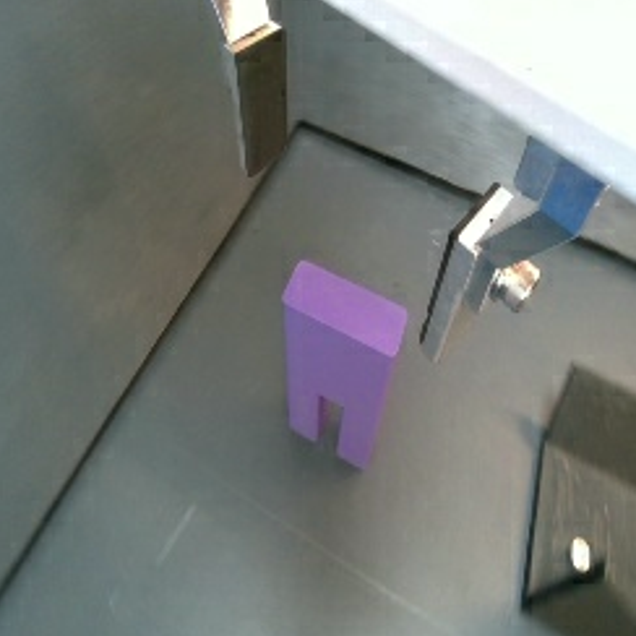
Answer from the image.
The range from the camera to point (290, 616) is 8.4 inches.
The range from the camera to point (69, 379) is 9.4 inches.
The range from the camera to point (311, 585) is 8.7 inches.
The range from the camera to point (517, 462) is 10.0 inches.
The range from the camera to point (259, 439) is 10.1 inches.
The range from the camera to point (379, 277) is 12.5 inches.
